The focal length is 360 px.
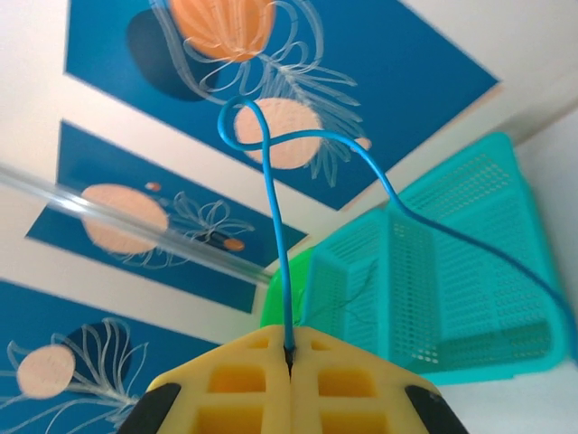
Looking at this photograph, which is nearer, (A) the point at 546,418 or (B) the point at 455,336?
(A) the point at 546,418

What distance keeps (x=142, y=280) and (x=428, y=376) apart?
0.739 meters

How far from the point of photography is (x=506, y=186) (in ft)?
1.924

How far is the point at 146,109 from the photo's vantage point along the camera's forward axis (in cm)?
67.5

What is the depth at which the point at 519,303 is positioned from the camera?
50.3cm

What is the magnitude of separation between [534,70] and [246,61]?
437mm

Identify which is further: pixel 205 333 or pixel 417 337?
pixel 205 333

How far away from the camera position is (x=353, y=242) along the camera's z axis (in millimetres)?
838

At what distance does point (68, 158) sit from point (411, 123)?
2.461 ft

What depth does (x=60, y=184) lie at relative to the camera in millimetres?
896

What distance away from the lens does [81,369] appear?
77.5 centimetres

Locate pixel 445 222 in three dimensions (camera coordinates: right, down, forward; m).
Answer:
(0.308, 0.011, 0.687)

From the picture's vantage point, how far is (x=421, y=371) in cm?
55.0

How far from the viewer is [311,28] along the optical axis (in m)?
0.517

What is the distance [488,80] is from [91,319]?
37.02 inches

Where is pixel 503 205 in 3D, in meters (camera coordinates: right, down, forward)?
(0.362, -0.019, 0.590)

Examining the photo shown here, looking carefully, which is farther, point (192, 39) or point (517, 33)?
point (192, 39)
